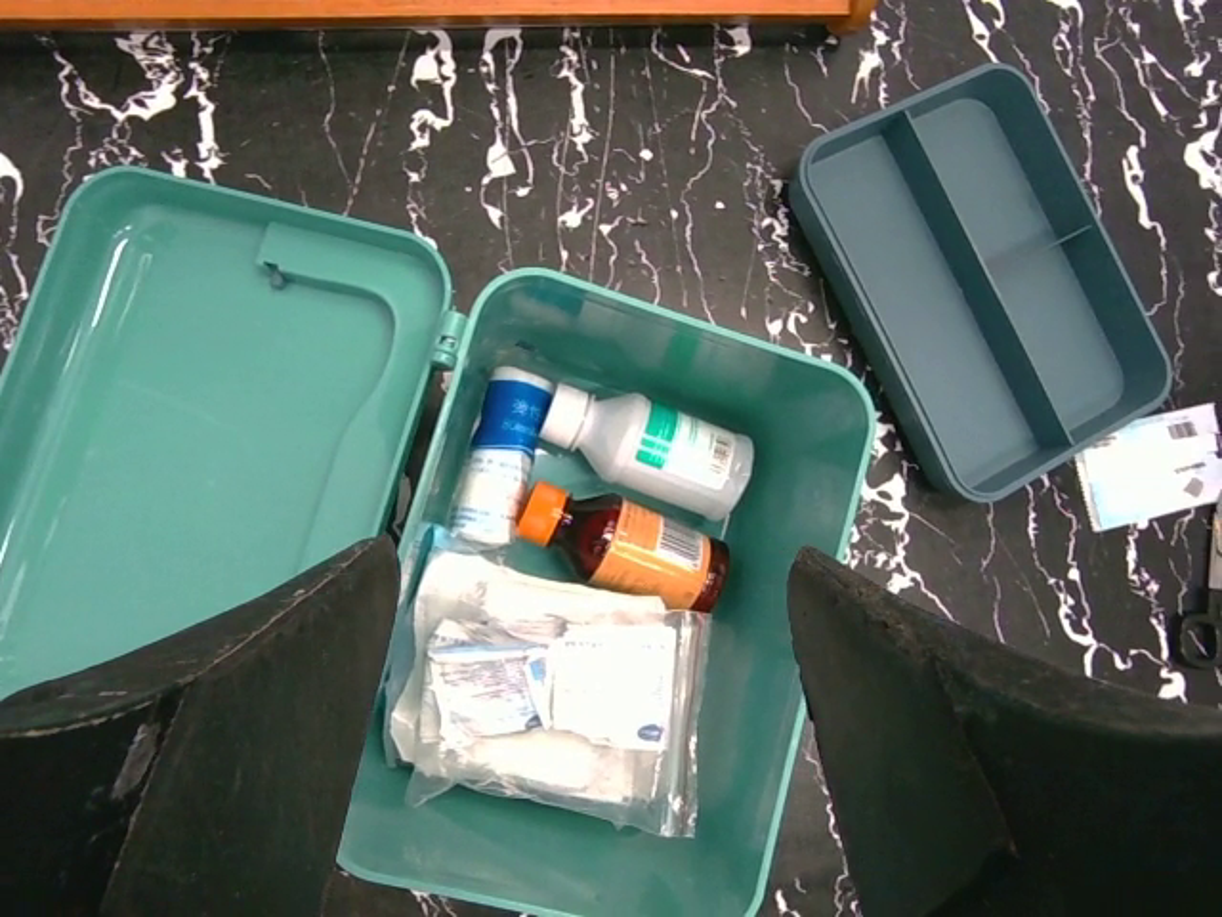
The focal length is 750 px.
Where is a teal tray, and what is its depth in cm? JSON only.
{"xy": [961, 243], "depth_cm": 41.4}
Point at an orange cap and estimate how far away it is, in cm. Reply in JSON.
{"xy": [541, 514], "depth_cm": 34.7}
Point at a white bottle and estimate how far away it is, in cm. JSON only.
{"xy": [646, 447], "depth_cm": 34.7}
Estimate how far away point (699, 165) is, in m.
0.412
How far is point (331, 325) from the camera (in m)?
0.290
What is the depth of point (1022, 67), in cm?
45.0
